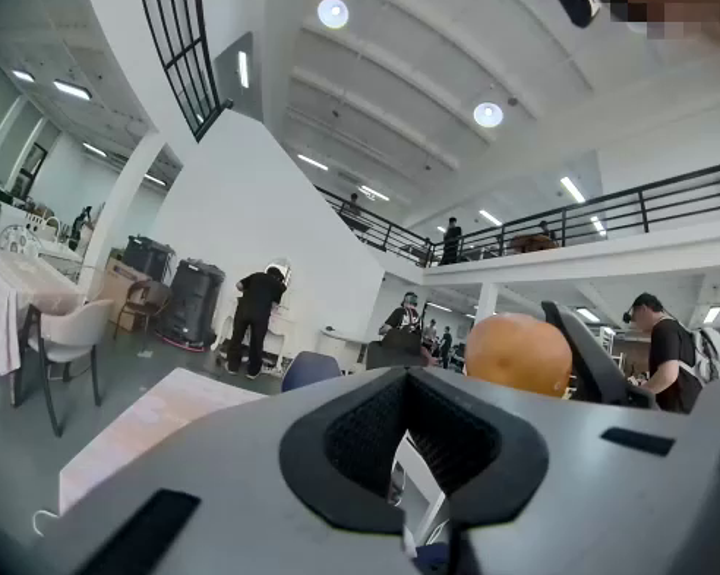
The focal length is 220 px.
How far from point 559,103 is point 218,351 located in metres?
7.17

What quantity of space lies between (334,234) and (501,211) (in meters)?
5.36

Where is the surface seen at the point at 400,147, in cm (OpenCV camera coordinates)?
(102.1, -392.7, 535.9)

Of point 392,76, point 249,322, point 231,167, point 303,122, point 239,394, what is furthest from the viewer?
point 303,122

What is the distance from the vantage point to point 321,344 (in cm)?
326.0

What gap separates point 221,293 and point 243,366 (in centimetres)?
105.9

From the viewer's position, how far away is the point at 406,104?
407.2cm

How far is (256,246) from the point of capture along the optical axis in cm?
313.3

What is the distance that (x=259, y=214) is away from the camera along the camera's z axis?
3.13 meters

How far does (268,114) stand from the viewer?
170.26 inches

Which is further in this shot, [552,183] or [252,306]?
[552,183]

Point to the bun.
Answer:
(520, 353)

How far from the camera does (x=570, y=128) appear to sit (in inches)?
93.02

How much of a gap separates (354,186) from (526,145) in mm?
5755

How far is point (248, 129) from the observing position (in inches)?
117.72

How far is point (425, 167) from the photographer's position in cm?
575.7

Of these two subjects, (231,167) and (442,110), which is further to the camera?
(442,110)

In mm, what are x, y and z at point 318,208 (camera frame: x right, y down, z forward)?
(-697, -1257, 3440)
